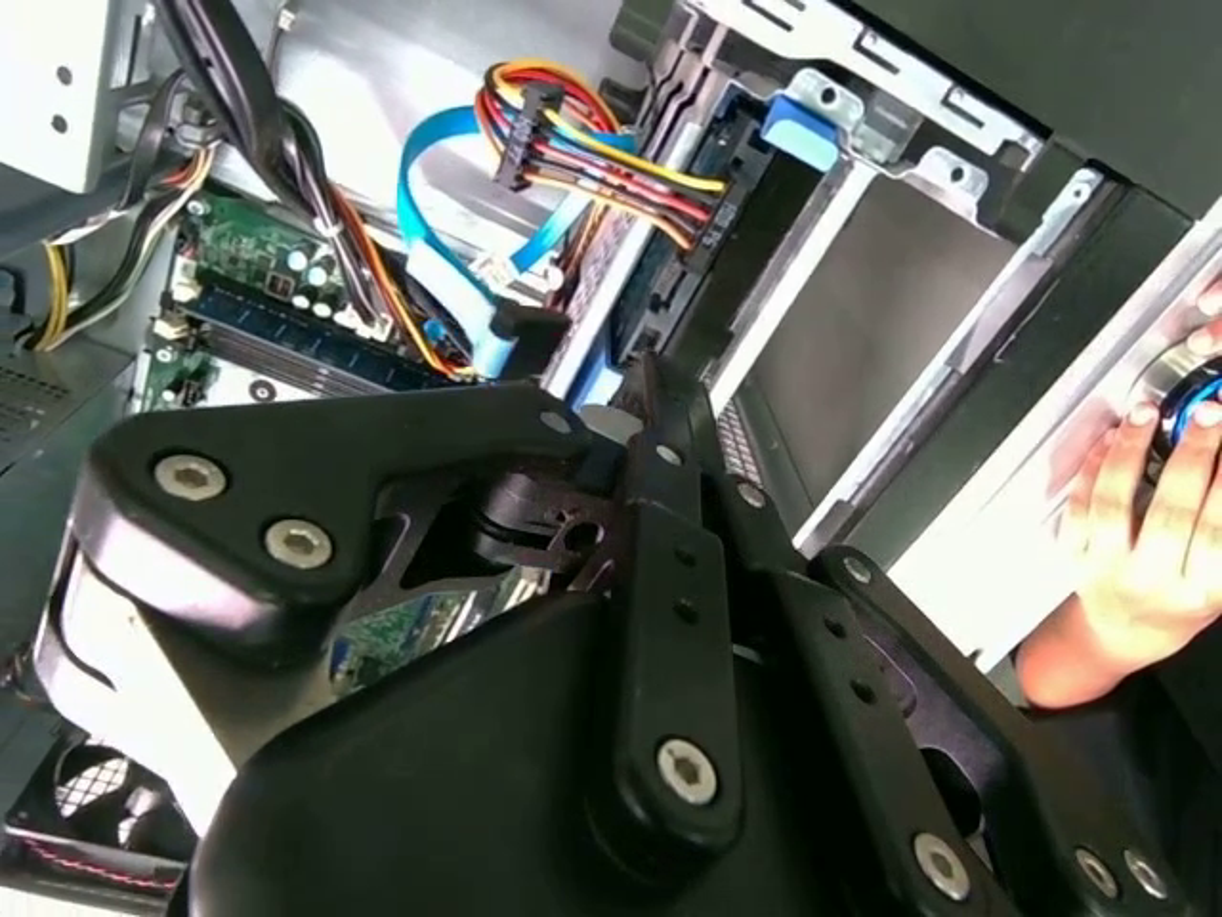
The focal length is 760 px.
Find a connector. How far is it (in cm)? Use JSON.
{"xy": [541, 96], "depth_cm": 16.5}
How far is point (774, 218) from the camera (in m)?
0.180
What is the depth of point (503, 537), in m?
0.111
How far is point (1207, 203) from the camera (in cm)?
15.9
